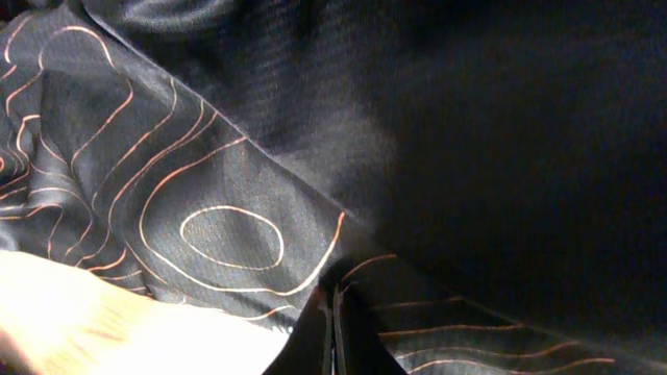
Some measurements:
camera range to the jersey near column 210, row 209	3.9 inches.
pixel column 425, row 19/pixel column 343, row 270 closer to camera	Pixel column 425, row 19.
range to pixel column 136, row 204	4.4 inches.
